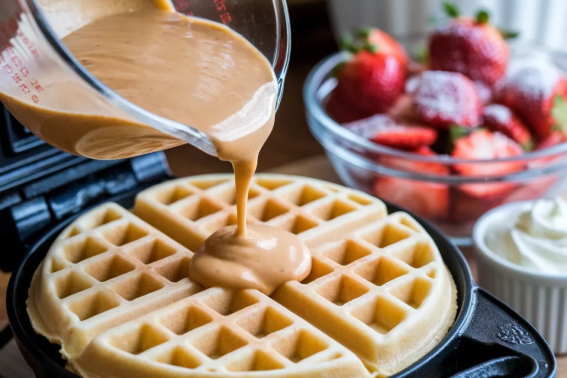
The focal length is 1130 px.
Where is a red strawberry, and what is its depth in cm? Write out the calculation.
Location: (393, 133)
Opposite edges: (344, 124), (436, 138)
Apparent size = √((436 - 344)² + (138 - 124)²) = 93 px
True size ≈ 4.3 cm
Depth = focal length · true size / apparent size = 1130 · 4.3 / 93 = 52.2 cm
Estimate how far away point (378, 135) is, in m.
0.520
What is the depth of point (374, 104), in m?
0.559
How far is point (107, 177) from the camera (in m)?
0.468
